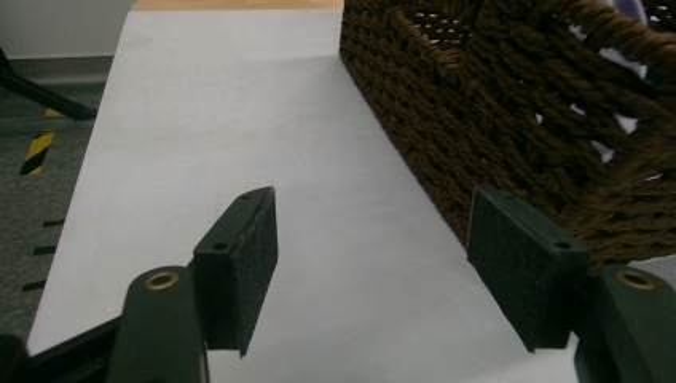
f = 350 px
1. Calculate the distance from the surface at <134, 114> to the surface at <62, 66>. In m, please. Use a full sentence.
The 3D distance between the surface at <134, 114> and the surface at <62, 66> comes to 1.586 m.
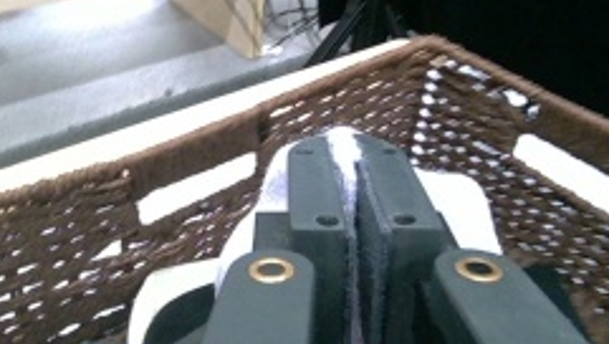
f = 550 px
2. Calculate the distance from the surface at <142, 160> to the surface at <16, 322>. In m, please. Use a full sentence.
The 3D distance between the surface at <142, 160> and the surface at <16, 322> comes to 0.105 m.
